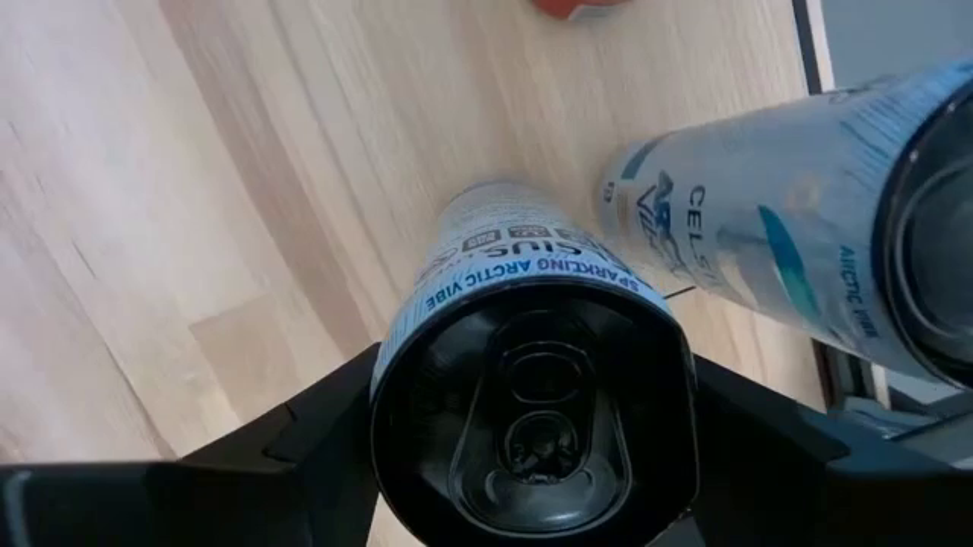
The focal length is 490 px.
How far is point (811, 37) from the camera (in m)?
0.240
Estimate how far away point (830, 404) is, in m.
0.310
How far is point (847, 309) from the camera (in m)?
0.085
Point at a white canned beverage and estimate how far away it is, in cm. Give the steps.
Pixel: (532, 380)
Edges: (377, 362), (690, 362)
Span in the image = 690 − 377 = 313 px
Actual span ≈ 5.0 cm
Depth = focal length × actual span / span in the image = 490 × 5.0 / 313 = 7.8 cm
